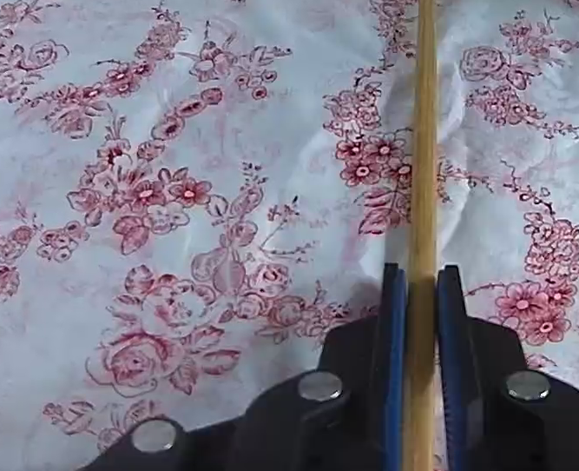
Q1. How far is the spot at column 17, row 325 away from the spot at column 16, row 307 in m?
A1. 0.005 m

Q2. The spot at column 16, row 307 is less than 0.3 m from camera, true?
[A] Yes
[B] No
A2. A

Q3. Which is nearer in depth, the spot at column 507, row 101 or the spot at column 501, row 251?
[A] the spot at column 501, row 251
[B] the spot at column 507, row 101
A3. A

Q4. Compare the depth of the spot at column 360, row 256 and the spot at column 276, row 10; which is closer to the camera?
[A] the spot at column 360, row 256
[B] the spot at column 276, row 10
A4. A

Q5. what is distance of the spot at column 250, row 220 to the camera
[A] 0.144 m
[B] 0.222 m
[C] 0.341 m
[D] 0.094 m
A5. A

